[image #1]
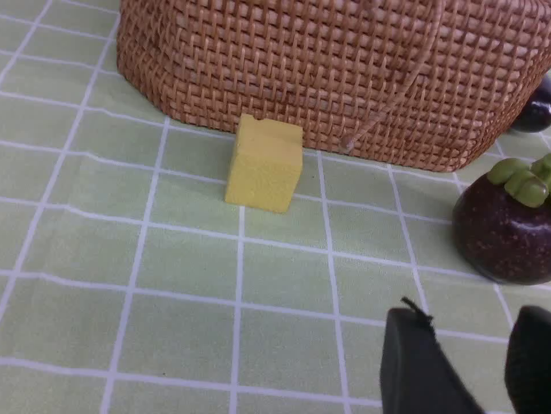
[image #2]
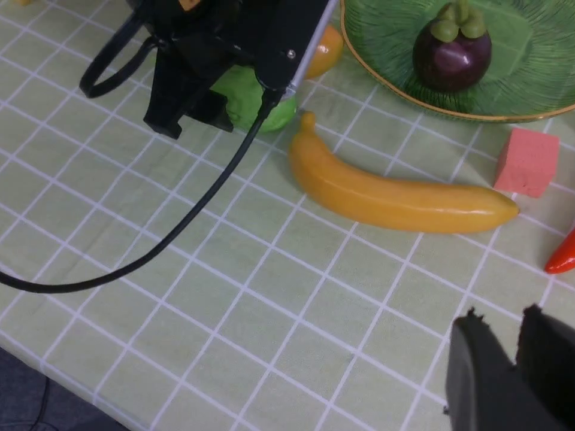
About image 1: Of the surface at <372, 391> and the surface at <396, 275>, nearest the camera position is the surface at <372, 391>.
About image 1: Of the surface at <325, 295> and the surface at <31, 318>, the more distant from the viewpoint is the surface at <325, 295>.
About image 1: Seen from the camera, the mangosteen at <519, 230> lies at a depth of 26.1 centimeters.
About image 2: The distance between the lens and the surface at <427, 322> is 39.0 centimeters.
